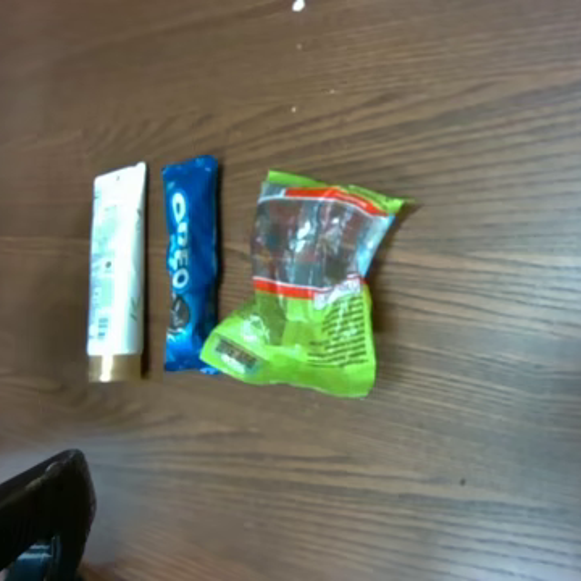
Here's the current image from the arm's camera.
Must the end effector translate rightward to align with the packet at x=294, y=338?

No.

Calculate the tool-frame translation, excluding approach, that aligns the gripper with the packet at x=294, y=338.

0.037 m to the left, 0.123 m down.

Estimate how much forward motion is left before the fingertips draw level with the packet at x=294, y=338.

0.264 m.

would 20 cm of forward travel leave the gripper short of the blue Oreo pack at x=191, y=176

Yes.

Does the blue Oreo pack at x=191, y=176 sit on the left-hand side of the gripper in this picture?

Yes.

